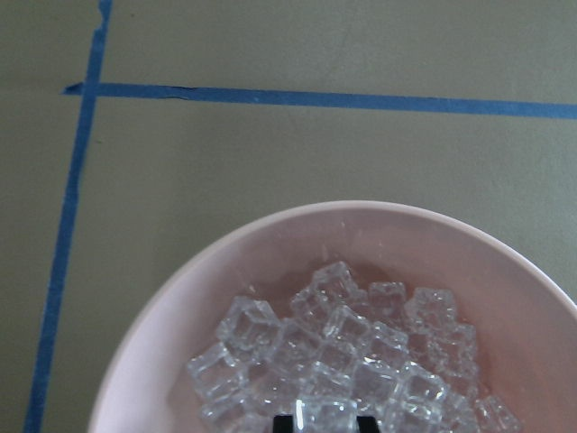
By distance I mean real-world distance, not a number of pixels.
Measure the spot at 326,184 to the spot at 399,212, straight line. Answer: about 0.107 m
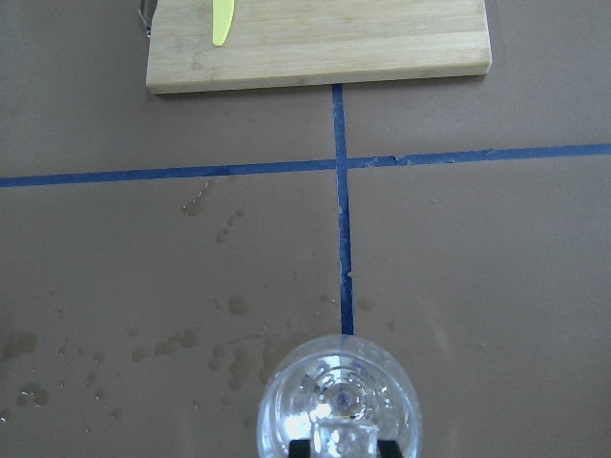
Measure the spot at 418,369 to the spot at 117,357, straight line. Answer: about 0.257 m
